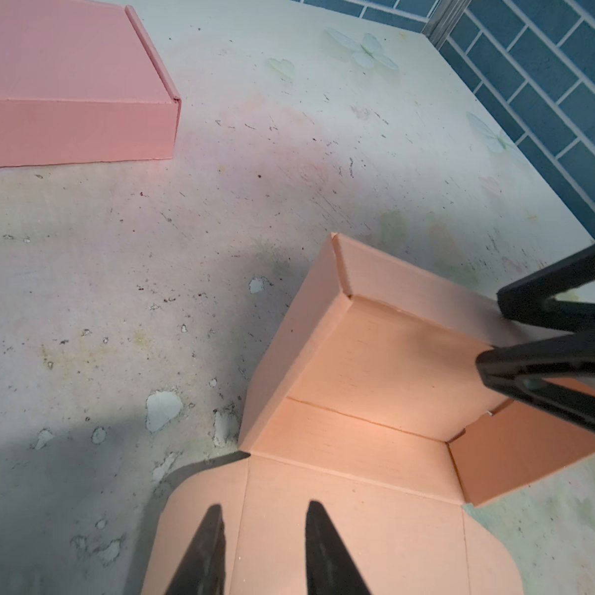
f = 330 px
The peach paper box at (379, 432) is positioned to the gripper's right.
My fingers reach the pink box at (2, 83) once I move 13.9 cm to the left, 11.7 cm up and 16.0 cm forward.
The sideways correction needed to align the end effector with the lid at (62, 50) is 12.2 cm to the left.
Along where the gripper points, the separation between its tips and the lid at (62, 50) is 20.0 cm.
